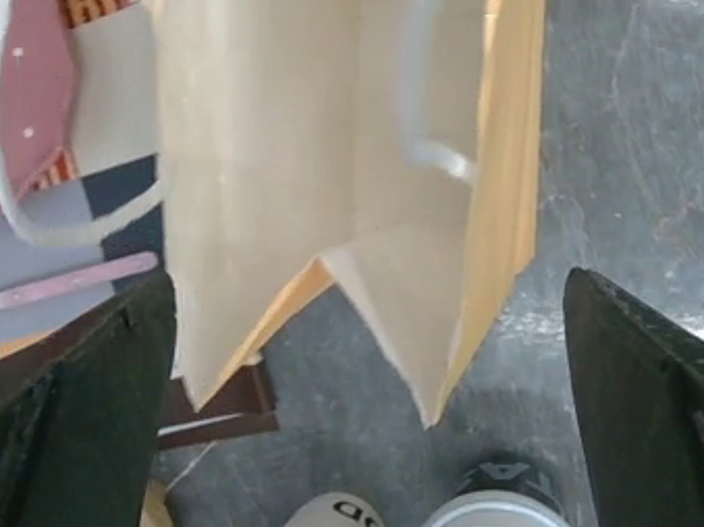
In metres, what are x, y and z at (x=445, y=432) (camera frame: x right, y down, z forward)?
(0.057, 0.102, 0.508)

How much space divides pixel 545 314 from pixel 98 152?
0.298 meters

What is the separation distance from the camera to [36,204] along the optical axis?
1.784ft

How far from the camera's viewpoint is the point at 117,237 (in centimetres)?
53.3

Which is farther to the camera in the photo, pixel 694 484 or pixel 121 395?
pixel 121 395

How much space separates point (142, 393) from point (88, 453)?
0.077 feet

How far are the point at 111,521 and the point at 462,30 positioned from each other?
0.368m

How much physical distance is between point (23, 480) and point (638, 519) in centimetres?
7.6

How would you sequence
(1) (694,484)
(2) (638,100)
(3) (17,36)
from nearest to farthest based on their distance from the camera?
(1) (694,484) → (2) (638,100) → (3) (17,36)

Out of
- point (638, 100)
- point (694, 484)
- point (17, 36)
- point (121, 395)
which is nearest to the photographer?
point (694, 484)

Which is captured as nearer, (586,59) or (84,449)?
(84,449)

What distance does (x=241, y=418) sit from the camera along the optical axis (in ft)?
1.763

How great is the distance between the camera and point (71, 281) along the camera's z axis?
1.772 feet

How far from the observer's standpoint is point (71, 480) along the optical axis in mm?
101

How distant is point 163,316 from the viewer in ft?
0.461

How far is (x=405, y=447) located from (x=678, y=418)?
433 millimetres

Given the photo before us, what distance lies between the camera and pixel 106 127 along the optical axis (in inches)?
20.49

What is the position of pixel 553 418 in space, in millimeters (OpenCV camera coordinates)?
(120, 91, 490)

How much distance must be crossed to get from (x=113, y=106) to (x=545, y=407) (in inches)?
12.85

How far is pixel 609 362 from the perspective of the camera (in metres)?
0.119

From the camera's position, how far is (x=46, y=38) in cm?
50.8

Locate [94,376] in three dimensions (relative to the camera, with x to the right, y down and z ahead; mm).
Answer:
(-33, 14, 107)

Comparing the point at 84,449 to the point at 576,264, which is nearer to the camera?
the point at 84,449
